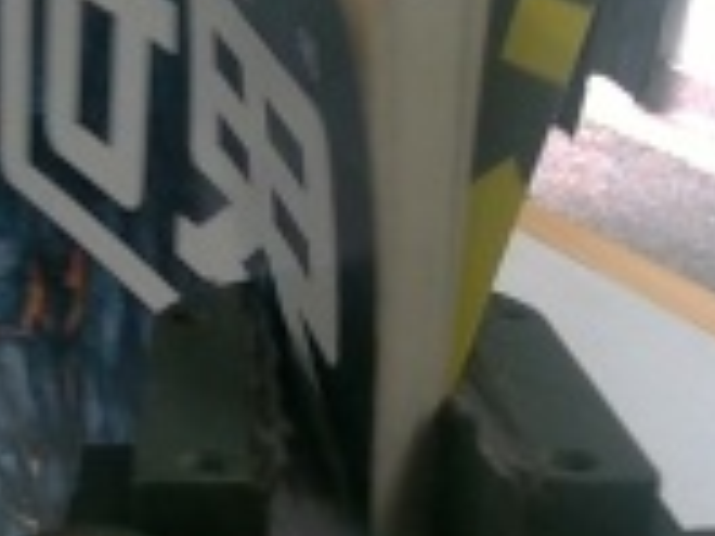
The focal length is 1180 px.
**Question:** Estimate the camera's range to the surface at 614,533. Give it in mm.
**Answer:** I'd say 76 mm.

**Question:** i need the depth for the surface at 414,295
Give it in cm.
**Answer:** Estimated at 8.2 cm.

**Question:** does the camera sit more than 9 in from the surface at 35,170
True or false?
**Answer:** False

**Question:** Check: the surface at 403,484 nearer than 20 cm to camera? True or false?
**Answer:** True

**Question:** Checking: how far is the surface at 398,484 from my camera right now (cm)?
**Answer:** Estimated at 8.6 cm.

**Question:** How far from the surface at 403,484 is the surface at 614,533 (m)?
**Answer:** Roughly 0.016 m.

